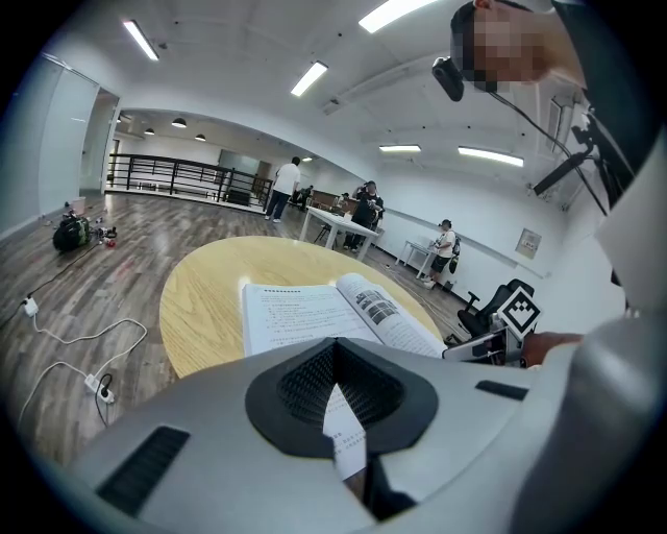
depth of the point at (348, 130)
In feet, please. 13.4 feet
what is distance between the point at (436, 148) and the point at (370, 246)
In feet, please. 11.7 feet
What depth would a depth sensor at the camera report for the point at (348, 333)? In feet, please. 0.7 feet
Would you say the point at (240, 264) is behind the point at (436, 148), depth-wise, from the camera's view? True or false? false
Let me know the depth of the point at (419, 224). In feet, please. 14.4 feet
